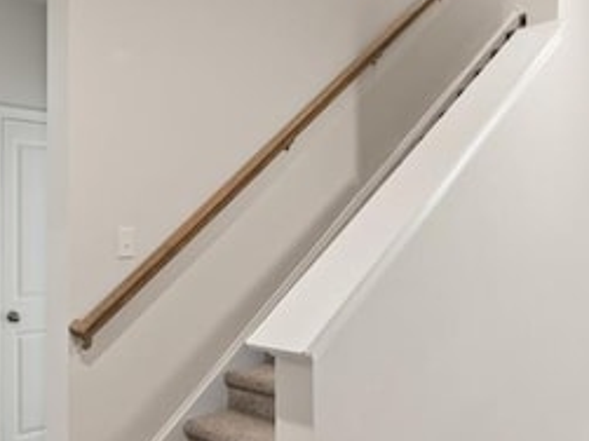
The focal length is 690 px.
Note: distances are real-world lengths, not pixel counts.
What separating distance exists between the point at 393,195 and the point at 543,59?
1.04m

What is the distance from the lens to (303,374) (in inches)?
64.8

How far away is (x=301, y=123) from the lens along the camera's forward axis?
3337 mm

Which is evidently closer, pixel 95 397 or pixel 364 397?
pixel 364 397

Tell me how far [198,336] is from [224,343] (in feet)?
0.55

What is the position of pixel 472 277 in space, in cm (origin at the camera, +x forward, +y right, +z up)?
(229, 51, -18)

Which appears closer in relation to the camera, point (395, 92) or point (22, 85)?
point (22, 85)

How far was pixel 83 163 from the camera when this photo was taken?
248 centimetres

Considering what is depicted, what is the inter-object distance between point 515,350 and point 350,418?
0.99 meters

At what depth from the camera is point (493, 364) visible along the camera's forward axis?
2.41m

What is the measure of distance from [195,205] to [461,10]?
7.82ft

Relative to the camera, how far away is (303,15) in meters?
3.59

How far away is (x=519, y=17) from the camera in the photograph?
326cm

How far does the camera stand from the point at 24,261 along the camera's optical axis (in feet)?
11.4

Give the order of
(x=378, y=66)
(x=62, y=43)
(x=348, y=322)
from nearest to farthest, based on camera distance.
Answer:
(x=348, y=322) → (x=62, y=43) → (x=378, y=66)

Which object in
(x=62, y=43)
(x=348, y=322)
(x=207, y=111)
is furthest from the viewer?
(x=207, y=111)

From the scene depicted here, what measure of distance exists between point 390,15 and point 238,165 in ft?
4.86

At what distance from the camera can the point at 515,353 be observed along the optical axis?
2.55 m

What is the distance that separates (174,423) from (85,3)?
1.68 m

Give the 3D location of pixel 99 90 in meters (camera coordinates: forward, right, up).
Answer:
(2.55, -0.74, 0.49)

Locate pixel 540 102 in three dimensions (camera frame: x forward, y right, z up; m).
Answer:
(2.76, 0.82, 0.40)

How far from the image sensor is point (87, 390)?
96.7 inches

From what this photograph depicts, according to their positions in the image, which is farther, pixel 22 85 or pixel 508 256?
pixel 22 85
